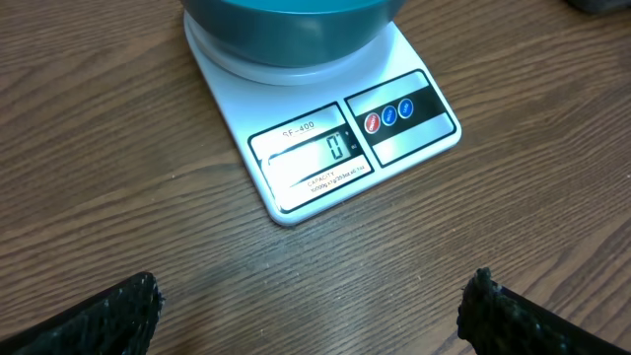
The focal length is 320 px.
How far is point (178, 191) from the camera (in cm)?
21.1
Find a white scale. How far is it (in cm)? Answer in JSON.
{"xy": [338, 122], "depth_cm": 21.7}
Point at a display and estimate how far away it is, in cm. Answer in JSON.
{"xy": [314, 156], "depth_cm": 20.9}
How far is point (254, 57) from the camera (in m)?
0.191
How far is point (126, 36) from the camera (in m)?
0.249
